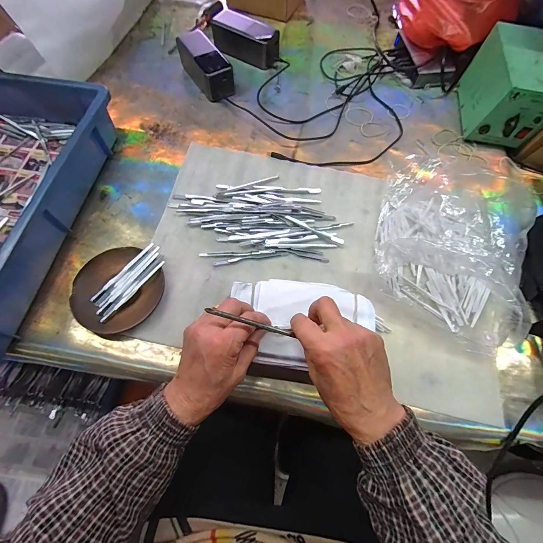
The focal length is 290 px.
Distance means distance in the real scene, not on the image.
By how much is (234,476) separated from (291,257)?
12.04 inches

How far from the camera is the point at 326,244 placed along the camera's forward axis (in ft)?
1.360

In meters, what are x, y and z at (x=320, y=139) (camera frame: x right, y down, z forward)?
(0.086, -0.231, 0.507)

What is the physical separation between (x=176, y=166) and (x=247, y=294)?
0.880ft

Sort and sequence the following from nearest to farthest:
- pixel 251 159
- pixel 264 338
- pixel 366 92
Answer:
1. pixel 264 338
2. pixel 251 159
3. pixel 366 92

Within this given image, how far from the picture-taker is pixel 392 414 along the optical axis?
24.3 cm

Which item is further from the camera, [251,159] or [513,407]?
[251,159]

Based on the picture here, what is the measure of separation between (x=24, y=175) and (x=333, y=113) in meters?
0.524

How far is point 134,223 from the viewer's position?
430 mm

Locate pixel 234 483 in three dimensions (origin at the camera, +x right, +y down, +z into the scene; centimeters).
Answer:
(-5.0, 28.3, 38.8)

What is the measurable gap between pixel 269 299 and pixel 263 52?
0.495 metres

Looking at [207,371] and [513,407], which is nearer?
[207,371]

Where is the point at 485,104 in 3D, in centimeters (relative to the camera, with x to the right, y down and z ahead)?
(34.0, -26.5, 46.1)

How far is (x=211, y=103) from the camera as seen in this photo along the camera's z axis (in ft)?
1.772

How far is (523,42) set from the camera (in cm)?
45.1

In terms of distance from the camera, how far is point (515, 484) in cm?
76.1

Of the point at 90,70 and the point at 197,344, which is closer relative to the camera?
the point at 197,344

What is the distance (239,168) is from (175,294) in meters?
0.227

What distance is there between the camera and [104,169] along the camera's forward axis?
469 millimetres

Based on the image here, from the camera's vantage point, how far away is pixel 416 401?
33.8cm

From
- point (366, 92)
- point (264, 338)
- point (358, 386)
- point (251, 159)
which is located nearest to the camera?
point (358, 386)

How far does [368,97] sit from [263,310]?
0.465m

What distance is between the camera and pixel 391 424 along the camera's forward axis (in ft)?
0.776
